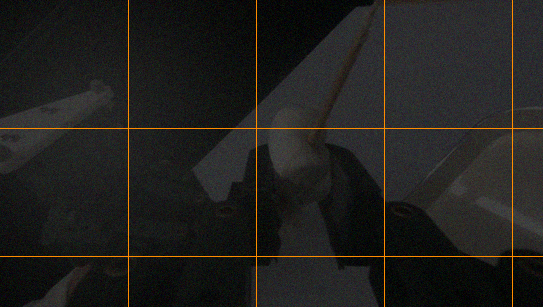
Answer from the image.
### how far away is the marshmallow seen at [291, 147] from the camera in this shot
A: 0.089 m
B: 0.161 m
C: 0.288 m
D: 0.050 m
A: 0.089 m

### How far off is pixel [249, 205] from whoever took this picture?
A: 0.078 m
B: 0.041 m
A: 0.078 m

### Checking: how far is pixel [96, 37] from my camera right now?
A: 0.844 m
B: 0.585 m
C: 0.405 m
A: 0.844 m

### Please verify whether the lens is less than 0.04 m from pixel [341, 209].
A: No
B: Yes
A: No

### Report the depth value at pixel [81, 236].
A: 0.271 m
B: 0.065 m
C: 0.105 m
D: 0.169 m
D: 0.169 m

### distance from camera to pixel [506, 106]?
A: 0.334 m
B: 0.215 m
B: 0.215 m

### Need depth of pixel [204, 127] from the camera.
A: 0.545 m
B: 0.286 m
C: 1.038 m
C: 1.038 m

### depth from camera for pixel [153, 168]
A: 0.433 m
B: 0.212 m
B: 0.212 m

